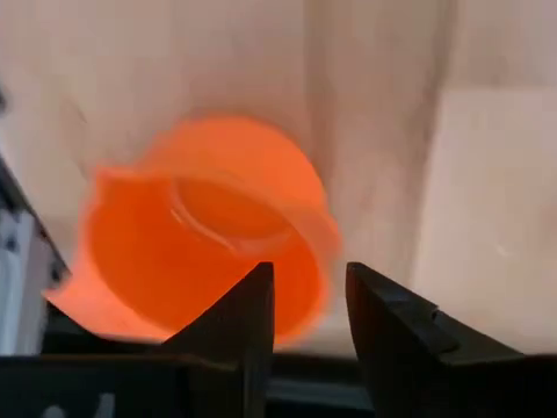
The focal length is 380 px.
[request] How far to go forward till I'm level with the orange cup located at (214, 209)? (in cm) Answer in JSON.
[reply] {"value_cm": 6.1}
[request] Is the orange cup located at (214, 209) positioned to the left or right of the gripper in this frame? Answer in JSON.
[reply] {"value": "left"}
